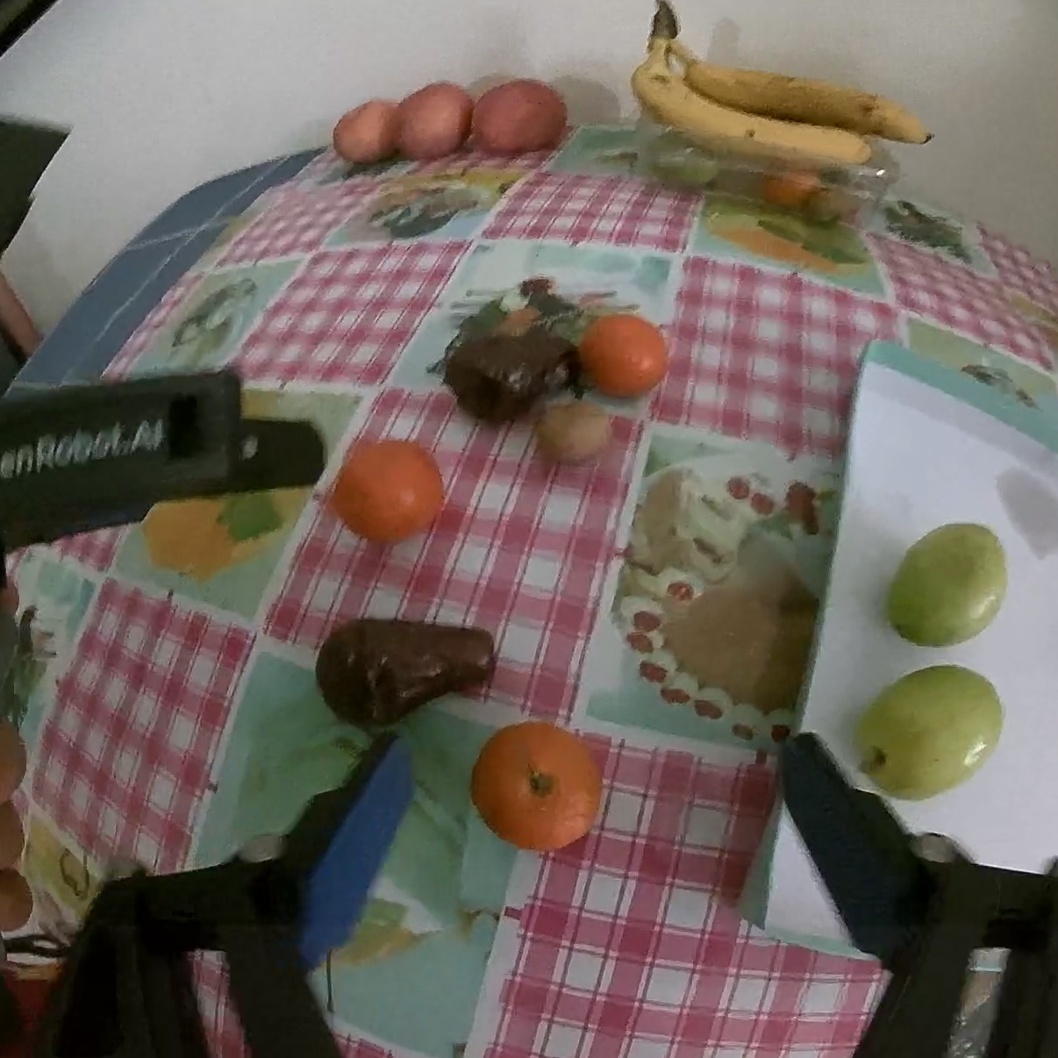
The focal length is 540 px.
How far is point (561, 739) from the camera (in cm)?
14.1
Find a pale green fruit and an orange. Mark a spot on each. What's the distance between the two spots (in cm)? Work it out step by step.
Pale green fruit: pixel (933, 726), depth ≈ 12.4 cm
Orange: pixel (533, 786), depth ≈ 13.2 cm
Gap across the image ≈ 11.0 cm
Depth gap = 13.2 - 12.4 = 0.8 cm
Straight-line distance = √(gap across the image² + depth gap²) = √(11.0² + 0.8²) = 11.0 cm
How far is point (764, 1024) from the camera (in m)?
0.123
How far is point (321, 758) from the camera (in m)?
0.159
